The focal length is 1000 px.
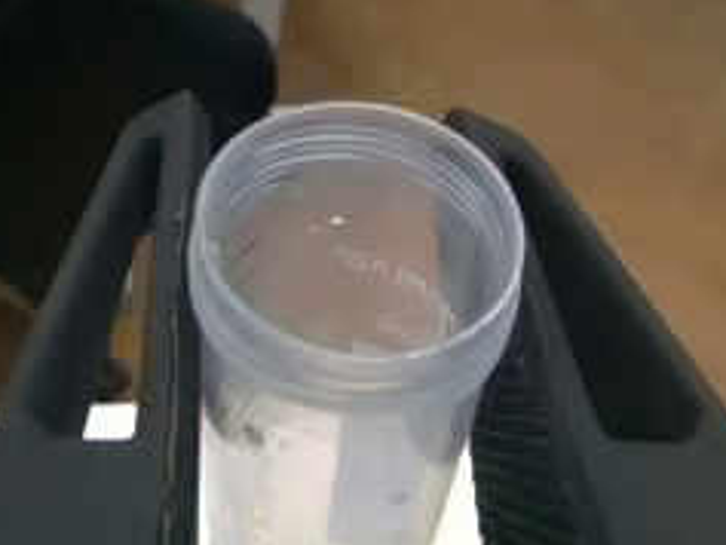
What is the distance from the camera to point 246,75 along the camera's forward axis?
39.86 inches

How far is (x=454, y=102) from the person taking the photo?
1.946 m

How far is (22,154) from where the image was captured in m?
0.835

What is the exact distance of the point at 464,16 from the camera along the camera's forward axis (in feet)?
7.244

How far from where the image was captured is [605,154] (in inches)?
74.88

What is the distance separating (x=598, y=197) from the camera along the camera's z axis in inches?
70.87

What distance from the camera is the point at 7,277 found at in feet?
3.029

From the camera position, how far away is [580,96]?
2.047 metres
